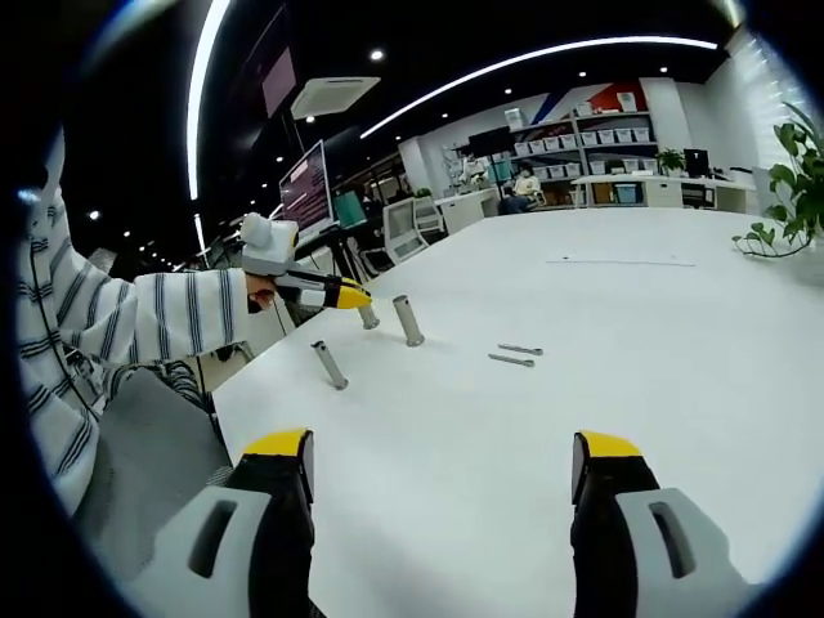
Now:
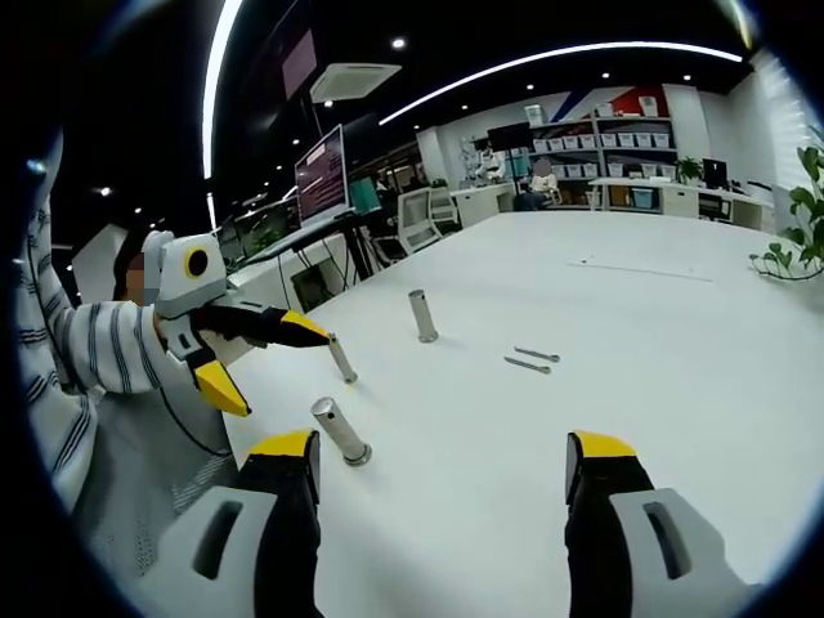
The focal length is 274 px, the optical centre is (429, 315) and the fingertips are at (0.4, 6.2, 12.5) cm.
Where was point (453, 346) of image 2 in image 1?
[440, 349]
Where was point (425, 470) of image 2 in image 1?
[415, 468]
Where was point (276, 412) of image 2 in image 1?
[269, 422]
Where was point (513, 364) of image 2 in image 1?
[498, 360]
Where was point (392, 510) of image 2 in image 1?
[384, 509]
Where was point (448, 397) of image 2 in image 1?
[435, 396]
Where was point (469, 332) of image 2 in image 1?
[455, 334]
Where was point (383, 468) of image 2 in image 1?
[374, 469]
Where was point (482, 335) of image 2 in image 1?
[467, 336]
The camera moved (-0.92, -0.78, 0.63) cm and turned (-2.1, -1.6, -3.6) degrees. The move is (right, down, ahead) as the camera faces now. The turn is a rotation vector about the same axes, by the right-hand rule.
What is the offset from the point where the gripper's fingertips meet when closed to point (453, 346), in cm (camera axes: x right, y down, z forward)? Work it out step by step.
Same point in image 1: (440, 349)
Lens distortion: small
Corrected for the turn = (440, 349) rotated by (2.1, 1.6, 3.6) degrees = (446, 340)
Disparity in x = 446 − 453 = -7 px, too small to triangulate
Estimated depth ≈ 32.1 cm
Right of the camera ≈ 2.9 cm
Down from the camera ≈ 3.8 cm
Offset = (right, down, depth) − fingertips = (2.9, 3.8, 32.1) − (0.4, 6.2, 12.5) = (2.5, -2.4, 19.6) cm
Between the fingers? no
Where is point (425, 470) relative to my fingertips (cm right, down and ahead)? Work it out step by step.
Same point in image 1: (415, 468)
Lens distortion: large, but it has little effect on this depth
Corrected for the turn = (415, 468) rotated by (2.1, 1.6, 3.6) degrees = (414, 454)
Disparity in y = 454 − 470 = -16 px
Pixels from centre = 454 − 315 = 139 px
Depth = (focal length × move down − pixels from centre × move ahead) ÷ disparity = (274 × (-0.78) − 139 × 0.63) ÷ (-16) = (-213.72 − 87.57) ÷ (-16) = -301.29 ÷ (-16) = 18.8 cm
Right of the camera ≈ -0.3 cm
Down from the camera ≈ 12.0 cm
Offset = (right, down, depth) − fingertips = (-0.3, 12.0, 18.8) − (0.4, 6.2, 12.5) = (-0.7, 5.8, 6.3) cm
Between the fingers? no
